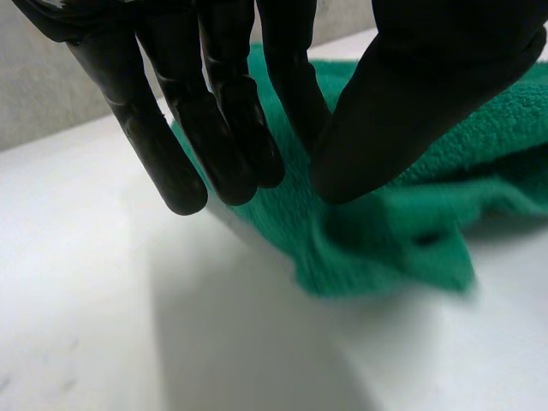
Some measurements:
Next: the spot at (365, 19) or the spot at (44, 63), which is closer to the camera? The spot at (44, 63)
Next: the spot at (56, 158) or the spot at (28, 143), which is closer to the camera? The spot at (56, 158)
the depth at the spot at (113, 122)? Roughly 0.598 meters
